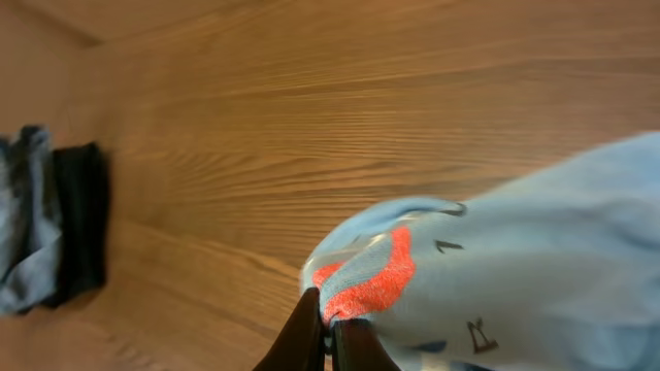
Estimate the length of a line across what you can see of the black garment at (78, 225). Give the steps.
Actual size: about 24.7 cm
Endpoints: (73, 295), (84, 146)
Size in the image = sqrt((84 - 73)^2 + (295 - 146)^2) = 149 px
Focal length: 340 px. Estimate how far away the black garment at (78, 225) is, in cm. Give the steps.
Depth = focal length * actual size / size in the image = 340 * 24.7 / 149 = 56.4 cm
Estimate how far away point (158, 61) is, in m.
0.623
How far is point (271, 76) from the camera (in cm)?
45.8
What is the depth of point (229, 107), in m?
0.485
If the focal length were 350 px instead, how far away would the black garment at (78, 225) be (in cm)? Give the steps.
Depth = focal length * actual size / size in the image = 350 * 24.7 / 149 = 58.0 cm
